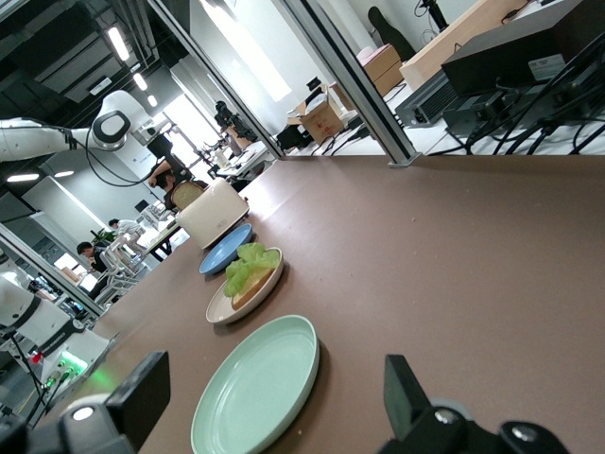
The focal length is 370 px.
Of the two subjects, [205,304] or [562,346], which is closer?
[562,346]

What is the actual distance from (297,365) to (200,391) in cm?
21.2

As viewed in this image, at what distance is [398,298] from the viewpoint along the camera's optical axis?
1.412 ft

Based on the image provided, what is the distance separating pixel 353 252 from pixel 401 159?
0.807 feet

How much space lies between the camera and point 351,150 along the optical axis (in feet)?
3.629

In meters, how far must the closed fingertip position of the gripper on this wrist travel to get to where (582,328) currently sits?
0.241

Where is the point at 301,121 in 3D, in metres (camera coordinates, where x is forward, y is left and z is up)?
(1.456, 0.016, 0.427)

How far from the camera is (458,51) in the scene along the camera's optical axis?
0.634 meters

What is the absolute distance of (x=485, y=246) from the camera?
0.403 m

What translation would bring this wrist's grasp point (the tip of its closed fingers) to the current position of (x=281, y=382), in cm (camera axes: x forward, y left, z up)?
(27.9, 1.8, -12.7)

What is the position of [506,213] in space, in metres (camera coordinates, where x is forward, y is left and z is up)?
(0.423, -0.234, 0.018)

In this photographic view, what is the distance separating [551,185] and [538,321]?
7.44 inches

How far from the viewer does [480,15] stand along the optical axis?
105.1 centimetres

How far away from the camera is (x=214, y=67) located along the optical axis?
65.02 inches

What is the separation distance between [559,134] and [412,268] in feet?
0.863

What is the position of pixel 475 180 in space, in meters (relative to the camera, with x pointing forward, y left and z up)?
(0.521, -0.243, 0.070)

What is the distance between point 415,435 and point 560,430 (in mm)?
202

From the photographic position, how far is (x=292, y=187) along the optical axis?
1.218 m

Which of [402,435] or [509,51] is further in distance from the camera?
[509,51]

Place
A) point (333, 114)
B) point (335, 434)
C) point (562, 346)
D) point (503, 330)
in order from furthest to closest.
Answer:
1. point (333, 114)
2. point (335, 434)
3. point (503, 330)
4. point (562, 346)

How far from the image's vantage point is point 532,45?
1.551ft

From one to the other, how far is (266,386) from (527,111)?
500mm

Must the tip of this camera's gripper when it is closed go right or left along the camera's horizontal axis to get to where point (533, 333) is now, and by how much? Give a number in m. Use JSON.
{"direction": "right", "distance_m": 0.193}

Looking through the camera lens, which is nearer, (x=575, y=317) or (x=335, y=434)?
(x=575, y=317)

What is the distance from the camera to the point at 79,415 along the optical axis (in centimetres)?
10.3

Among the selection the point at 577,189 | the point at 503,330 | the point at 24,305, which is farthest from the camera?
the point at 24,305

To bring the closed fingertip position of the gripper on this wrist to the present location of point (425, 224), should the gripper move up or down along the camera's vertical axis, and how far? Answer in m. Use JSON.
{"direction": "up", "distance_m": 0.066}
